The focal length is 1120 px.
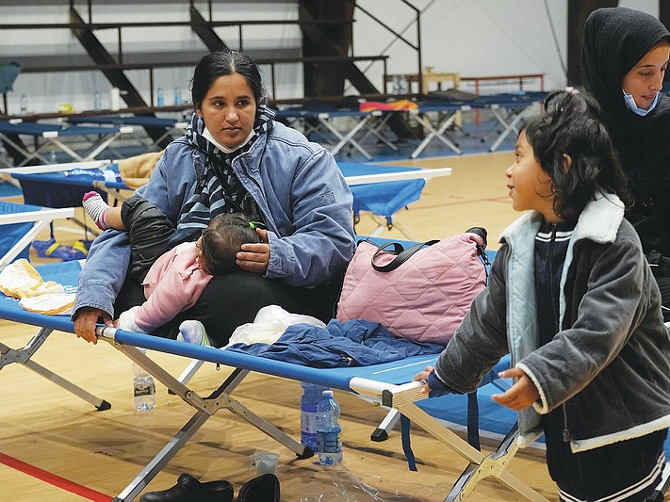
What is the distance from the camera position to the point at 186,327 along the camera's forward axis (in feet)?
8.42

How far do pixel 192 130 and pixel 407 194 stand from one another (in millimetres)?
2330

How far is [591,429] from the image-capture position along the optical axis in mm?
1733

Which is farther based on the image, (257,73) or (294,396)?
(294,396)

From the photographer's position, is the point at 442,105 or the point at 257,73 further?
the point at 442,105

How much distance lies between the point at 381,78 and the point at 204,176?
1120cm

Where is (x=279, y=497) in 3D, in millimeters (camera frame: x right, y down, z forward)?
(-128, 567, 2569)

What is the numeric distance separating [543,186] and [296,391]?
202 cm

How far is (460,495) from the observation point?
2.15 meters

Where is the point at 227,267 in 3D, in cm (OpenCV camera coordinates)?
(-26, 4, 271)

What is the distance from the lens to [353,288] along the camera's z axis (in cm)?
263

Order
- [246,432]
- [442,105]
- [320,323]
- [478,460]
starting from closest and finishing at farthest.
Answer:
[478,460]
[320,323]
[246,432]
[442,105]

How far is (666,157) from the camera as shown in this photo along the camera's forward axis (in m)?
2.58

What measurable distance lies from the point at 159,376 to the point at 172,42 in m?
10.1

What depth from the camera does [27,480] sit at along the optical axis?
112 inches

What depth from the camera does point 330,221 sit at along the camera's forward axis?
2788 millimetres

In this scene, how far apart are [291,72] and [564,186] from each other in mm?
11711

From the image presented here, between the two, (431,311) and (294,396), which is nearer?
(431,311)

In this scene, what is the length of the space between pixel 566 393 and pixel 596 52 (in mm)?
1150

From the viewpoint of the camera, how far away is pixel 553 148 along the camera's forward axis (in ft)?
5.56

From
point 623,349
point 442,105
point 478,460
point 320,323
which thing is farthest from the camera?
point 442,105

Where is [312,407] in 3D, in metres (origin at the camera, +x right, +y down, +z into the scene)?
(-0.06, 0.42, 2.99)

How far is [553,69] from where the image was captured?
1590 centimetres
